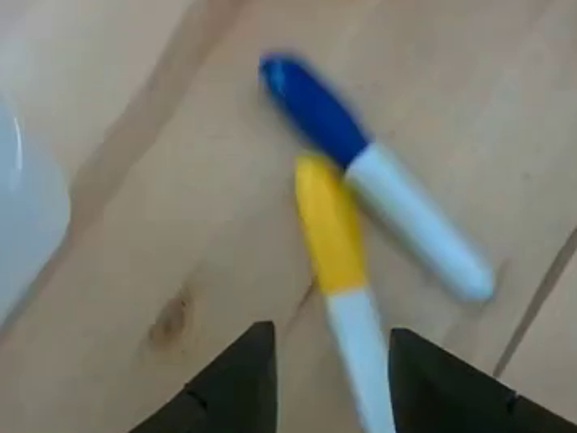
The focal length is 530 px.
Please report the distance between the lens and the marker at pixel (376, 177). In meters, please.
0.14 meters

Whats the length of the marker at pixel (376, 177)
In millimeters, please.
90 millimeters

